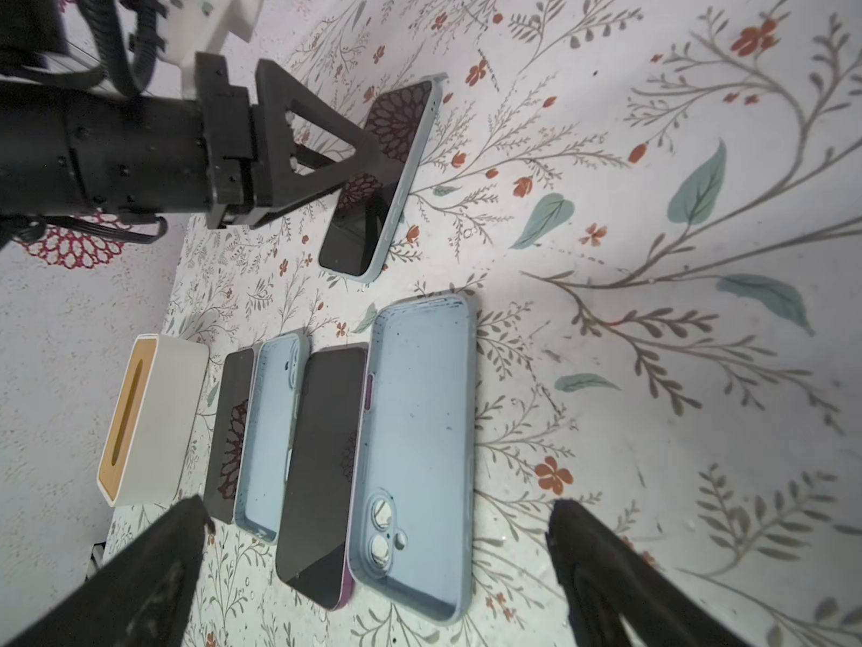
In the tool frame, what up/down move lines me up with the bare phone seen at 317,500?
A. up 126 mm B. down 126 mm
B

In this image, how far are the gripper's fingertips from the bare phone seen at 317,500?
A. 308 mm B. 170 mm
B

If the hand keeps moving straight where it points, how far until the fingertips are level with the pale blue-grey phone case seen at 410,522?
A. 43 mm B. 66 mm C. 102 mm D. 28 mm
B

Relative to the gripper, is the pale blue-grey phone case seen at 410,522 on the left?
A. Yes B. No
B

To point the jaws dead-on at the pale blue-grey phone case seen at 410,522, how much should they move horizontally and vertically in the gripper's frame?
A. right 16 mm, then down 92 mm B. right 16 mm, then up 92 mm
A

